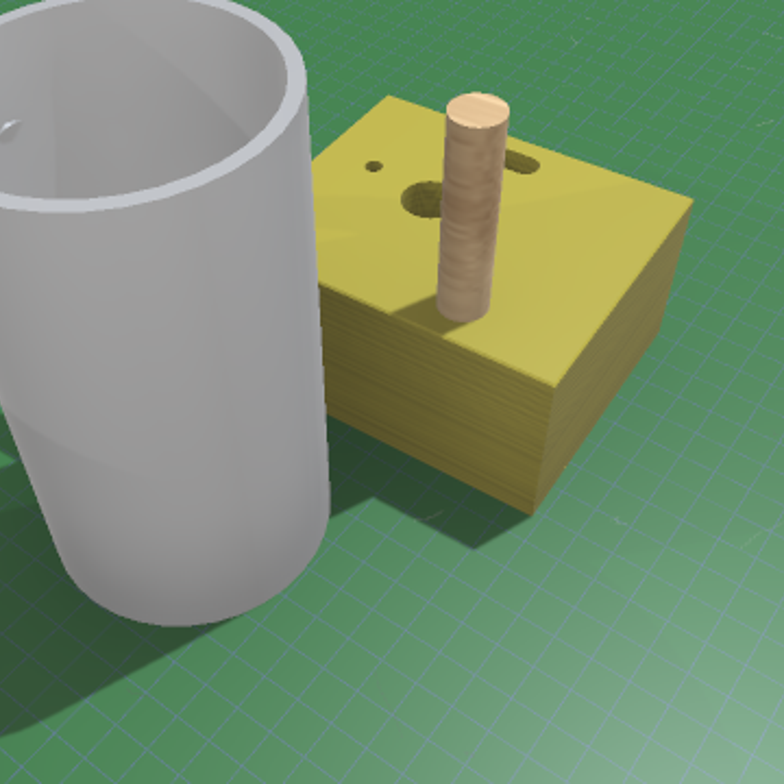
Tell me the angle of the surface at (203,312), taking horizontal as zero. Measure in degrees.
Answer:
Approximately 90 degrees.
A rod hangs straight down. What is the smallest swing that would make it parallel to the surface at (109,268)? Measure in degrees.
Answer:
Approximately 0 degrees.
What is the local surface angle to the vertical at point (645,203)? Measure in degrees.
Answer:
Approximately 90 degrees.
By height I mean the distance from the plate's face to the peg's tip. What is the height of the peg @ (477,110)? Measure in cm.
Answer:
Approximately 4.9 centimetres.
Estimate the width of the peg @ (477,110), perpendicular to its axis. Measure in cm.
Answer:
Approximately 1.2 centimetres.
